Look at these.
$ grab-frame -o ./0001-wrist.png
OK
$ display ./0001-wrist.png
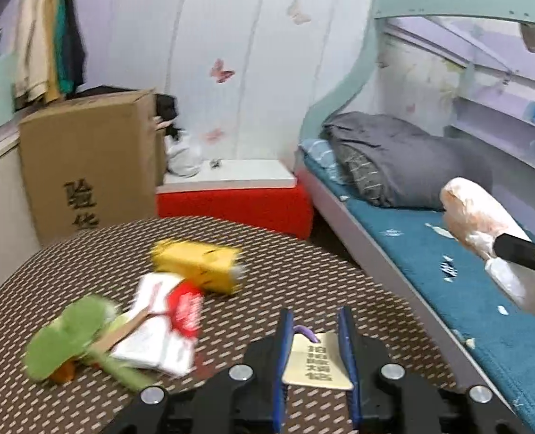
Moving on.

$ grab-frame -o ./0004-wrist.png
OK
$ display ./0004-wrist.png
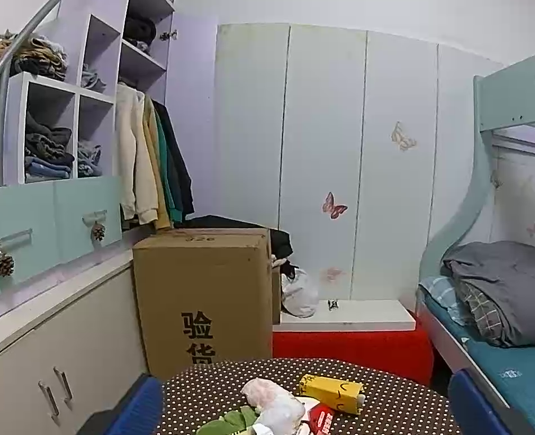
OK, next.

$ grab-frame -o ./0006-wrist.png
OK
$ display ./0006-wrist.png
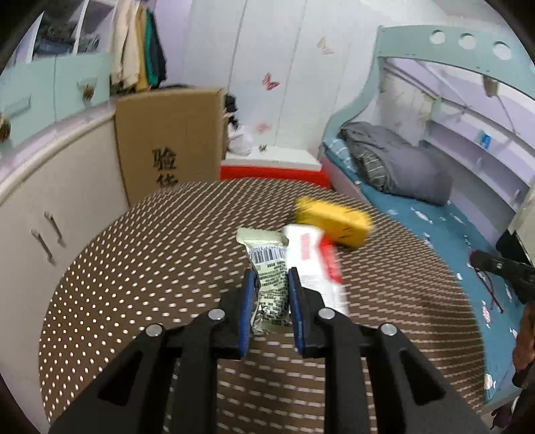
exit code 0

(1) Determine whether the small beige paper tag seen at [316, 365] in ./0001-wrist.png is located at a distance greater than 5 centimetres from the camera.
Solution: Yes
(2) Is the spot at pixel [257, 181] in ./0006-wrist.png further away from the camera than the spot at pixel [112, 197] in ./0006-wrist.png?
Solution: No
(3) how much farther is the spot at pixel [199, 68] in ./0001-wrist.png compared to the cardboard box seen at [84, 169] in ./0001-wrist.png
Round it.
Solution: Approximately 57 centimetres
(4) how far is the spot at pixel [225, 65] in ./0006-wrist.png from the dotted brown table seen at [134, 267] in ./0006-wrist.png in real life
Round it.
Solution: Approximately 141 centimetres
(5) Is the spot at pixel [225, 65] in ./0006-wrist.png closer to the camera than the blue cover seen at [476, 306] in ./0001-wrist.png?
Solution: No
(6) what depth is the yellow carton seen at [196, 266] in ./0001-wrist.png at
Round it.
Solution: Approximately 28 centimetres
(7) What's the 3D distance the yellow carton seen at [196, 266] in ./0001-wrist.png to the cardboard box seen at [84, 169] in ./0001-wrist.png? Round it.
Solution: Approximately 73 centimetres
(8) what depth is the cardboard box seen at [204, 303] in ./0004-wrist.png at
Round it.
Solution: Approximately 111 centimetres
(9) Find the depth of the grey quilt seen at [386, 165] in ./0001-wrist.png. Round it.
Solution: Approximately 115 centimetres
